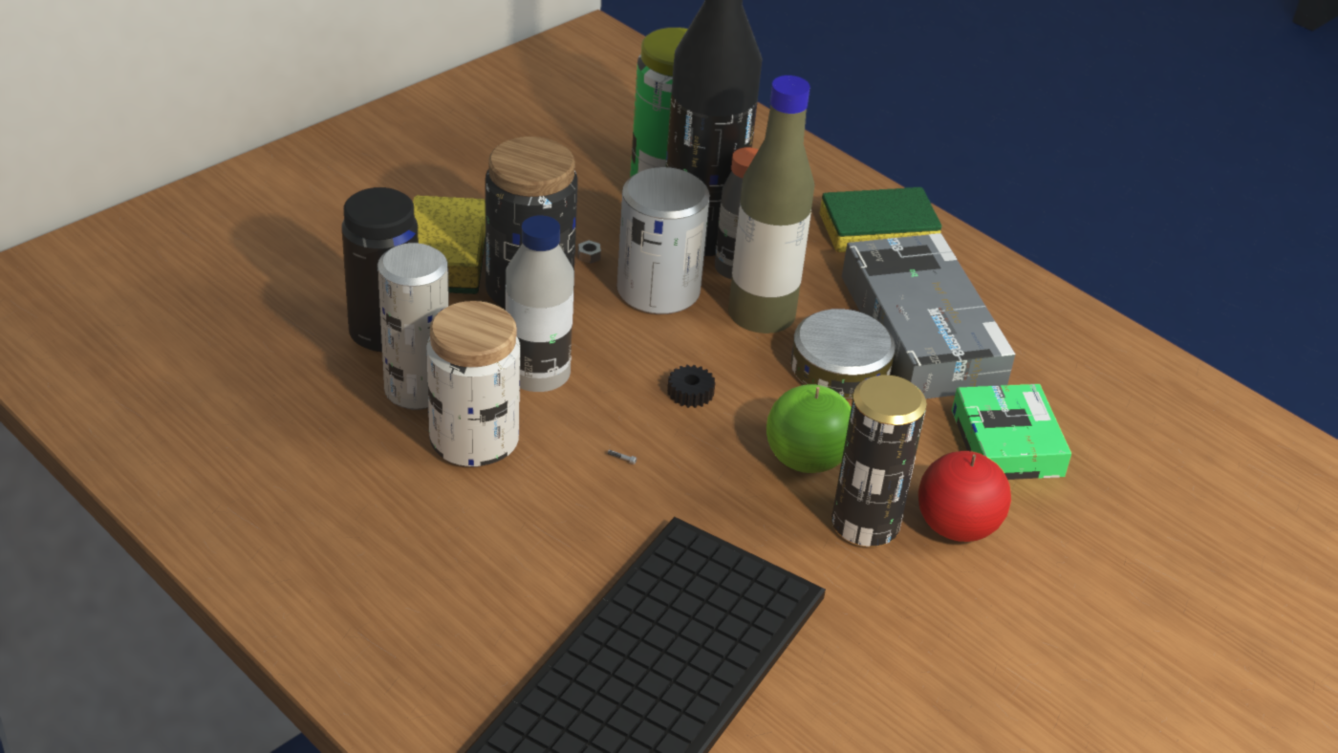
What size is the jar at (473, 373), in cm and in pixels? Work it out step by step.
Actual span: about 12.9 cm
Edges: (473, 301), (473, 465)
Span in the image = 465 - 301 = 164 px
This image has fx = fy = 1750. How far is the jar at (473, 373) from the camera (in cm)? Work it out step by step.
Depth = focal length * actual span / span in the image = 1750 * 12.9 / 164 = 137.7 cm
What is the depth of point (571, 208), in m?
1.470
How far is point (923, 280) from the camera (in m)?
1.530
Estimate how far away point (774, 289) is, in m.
1.492
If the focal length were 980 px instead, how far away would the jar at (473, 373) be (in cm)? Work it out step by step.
Depth = focal length * actual span / span in the image = 980 * 12.9 / 164 = 77.1 cm
